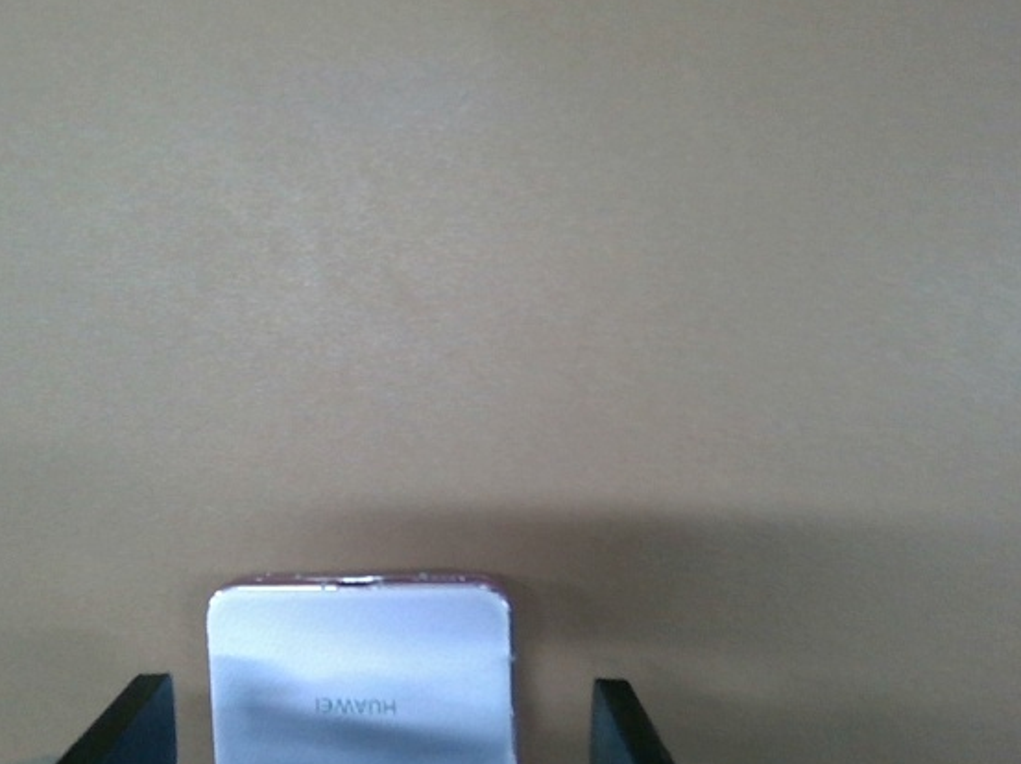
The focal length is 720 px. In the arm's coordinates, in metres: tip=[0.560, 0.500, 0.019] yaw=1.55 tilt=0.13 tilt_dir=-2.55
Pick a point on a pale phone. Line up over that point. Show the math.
Pale phone: pixel (360, 724)
Going straight down, the gripper lands at: (394, 684)
Gap right in the picture ~ -0.008 m
Gap up in the picture ~ -0.010 m
Picture right, in the arm's axes = (cos(yaw), sin(yaw)) = (cos(1.55), sin(1.55)) = (0.021, 1.000)
Picture up, in the arm's axes = (-sin(yaw), cos(yaw)) = (-1.000, 0.021)
Move = gap right * picture right + gap up * picture up = -0.008 * (0.021, 1.000) + (-0.010) * (-1.000, 0.021) = (0.010, -0.008) m
Goal = tip + move = (0.560, 0.500) + (0.010, -0.008) = (0.570, 0.492) m
Length of the move = sqrt(0.010**2 + (-0.008)**2) = 0.013 m
Lined up before the move (within 0.02 m)? 0.013 < 0.02, so yes
